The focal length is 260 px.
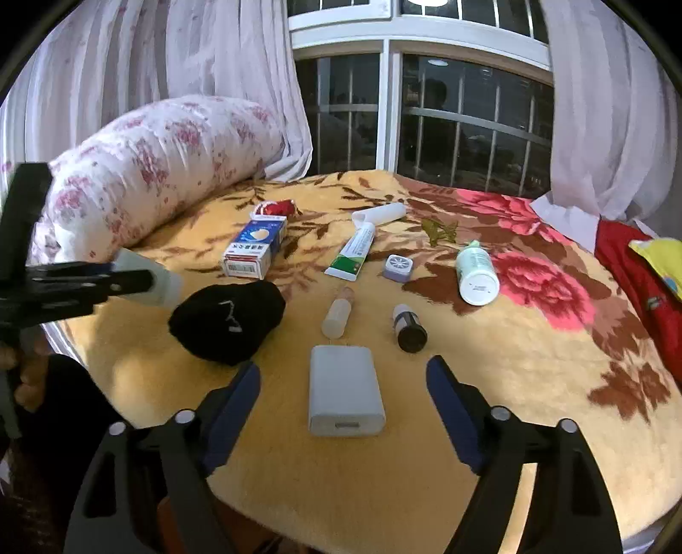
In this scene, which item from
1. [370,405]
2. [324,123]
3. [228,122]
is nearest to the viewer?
[370,405]

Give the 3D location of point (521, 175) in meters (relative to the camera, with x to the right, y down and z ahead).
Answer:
(0.511, -0.347, 0.571)

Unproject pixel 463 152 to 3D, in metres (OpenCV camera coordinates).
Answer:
(0.340, -0.409, 0.610)

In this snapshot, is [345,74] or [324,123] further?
[324,123]

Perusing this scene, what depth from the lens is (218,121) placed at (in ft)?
1.431

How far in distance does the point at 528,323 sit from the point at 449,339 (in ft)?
0.362

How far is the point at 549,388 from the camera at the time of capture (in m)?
0.151

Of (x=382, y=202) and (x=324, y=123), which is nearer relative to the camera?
(x=382, y=202)

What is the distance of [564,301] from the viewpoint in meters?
0.264

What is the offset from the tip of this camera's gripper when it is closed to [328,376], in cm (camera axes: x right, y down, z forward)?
(-0.9, 0.7, 0.8)

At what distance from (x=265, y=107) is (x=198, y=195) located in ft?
1.165

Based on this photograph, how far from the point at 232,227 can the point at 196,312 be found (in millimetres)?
299

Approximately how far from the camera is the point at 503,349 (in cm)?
20.4

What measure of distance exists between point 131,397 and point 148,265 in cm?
10.9

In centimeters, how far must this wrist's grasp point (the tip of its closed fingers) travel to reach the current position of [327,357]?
2.3

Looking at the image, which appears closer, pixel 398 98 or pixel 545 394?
pixel 545 394

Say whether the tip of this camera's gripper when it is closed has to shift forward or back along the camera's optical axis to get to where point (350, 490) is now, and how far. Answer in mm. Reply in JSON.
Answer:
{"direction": "back", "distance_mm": 24}

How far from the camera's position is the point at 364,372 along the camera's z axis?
5.57 inches

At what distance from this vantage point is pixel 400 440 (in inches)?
5.06

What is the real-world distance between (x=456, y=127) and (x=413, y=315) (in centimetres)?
66.2

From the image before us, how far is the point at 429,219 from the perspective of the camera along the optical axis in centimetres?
45.5

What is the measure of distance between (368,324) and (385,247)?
0.494ft

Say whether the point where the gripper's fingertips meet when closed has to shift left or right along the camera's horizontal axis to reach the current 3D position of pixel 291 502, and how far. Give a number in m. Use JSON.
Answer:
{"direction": "left", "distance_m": 0.028}

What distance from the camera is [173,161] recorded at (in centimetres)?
35.2

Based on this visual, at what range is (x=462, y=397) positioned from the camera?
0.080 m

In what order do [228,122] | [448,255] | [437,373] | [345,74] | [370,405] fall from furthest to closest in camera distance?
[345,74] > [228,122] > [448,255] > [370,405] > [437,373]

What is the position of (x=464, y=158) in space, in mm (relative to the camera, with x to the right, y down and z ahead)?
(345, -394, 619)
